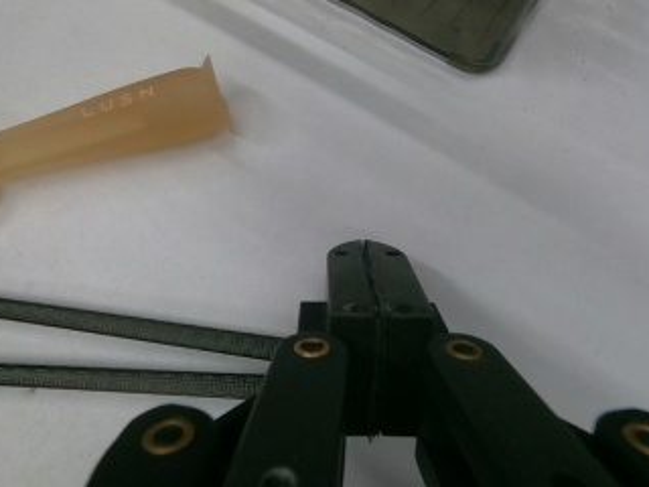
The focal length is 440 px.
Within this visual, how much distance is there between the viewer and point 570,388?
0.343 ft

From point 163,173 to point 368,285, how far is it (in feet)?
0.238

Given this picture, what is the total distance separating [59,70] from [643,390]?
182 millimetres

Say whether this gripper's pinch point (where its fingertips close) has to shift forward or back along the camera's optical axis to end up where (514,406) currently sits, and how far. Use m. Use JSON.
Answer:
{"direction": "back", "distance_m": 0.055}

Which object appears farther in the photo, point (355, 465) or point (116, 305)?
point (116, 305)

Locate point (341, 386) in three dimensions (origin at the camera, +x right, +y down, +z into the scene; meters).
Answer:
(0.002, 0.020, 0.061)

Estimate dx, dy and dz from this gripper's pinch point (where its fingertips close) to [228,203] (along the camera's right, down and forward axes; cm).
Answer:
(-3.3, -1.7, 0.7)

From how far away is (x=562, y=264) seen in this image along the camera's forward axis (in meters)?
0.115

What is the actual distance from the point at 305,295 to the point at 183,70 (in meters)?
0.067

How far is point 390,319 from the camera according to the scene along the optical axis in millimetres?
73

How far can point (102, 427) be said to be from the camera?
0.328 ft

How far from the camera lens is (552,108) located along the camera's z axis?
0.132 metres

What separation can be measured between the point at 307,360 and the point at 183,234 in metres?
0.063

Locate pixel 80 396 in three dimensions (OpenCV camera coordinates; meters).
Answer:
(-0.057, 0.036, 0.101)

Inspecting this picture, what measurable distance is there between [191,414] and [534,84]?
0.435 feet

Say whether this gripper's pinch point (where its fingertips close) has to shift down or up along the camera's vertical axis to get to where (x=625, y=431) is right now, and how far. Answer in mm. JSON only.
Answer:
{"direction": "down", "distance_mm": 17}

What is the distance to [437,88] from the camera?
0.435ft

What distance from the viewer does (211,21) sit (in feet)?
0.461

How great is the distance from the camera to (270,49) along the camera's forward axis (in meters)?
0.137

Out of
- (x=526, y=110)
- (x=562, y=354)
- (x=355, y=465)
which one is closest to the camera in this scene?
(x=355, y=465)

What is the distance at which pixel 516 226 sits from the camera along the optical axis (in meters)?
0.118

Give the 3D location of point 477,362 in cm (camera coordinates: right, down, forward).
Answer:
(2.3, 1.8, 6.7)

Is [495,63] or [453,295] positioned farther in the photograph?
[495,63]

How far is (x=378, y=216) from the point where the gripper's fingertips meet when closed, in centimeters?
1.7

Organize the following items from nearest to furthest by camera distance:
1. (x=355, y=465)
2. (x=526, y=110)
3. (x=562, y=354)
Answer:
1. (x=355, y=465)
2. (x=562, y=354)
3. (x=526, y=110)
